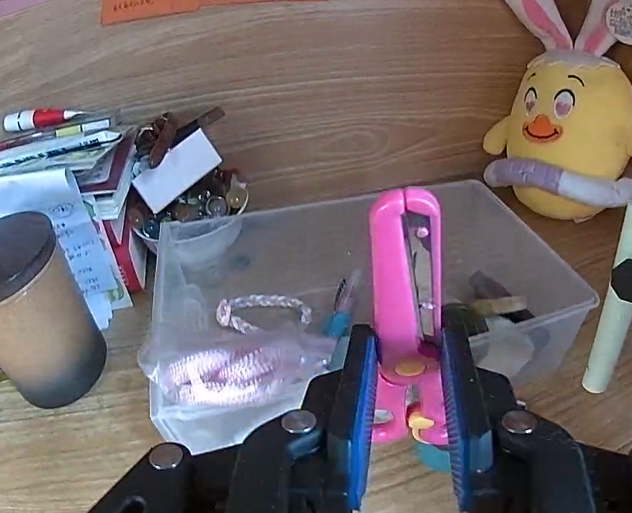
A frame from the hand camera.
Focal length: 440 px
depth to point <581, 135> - 34 centimeters
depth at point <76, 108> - 35 centimeters
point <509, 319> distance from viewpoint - 27 centimeters
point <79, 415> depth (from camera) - 27 centimeters
